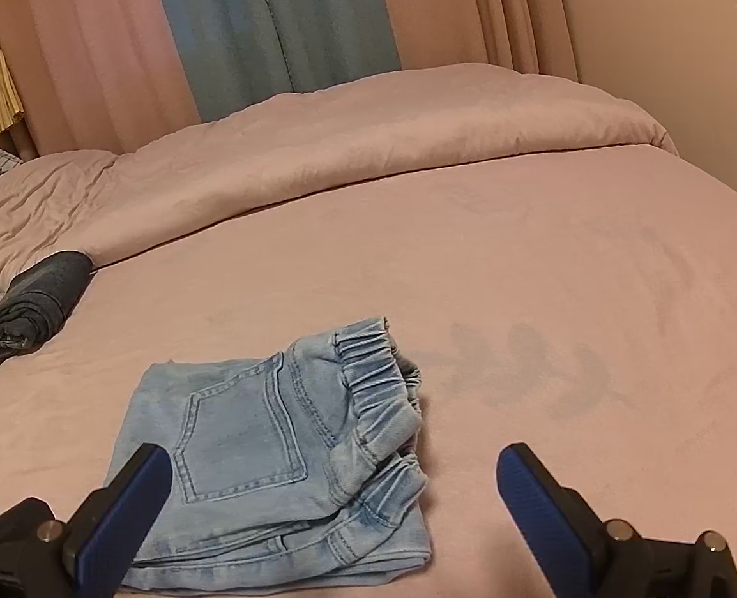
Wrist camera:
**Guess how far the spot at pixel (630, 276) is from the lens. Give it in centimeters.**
32.3

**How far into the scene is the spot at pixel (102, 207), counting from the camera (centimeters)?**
81.7

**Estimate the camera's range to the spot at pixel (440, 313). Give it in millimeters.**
339

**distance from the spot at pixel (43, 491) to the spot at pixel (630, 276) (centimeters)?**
60.8

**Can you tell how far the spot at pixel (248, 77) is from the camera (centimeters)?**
118.7

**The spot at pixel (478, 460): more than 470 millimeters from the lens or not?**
Nope

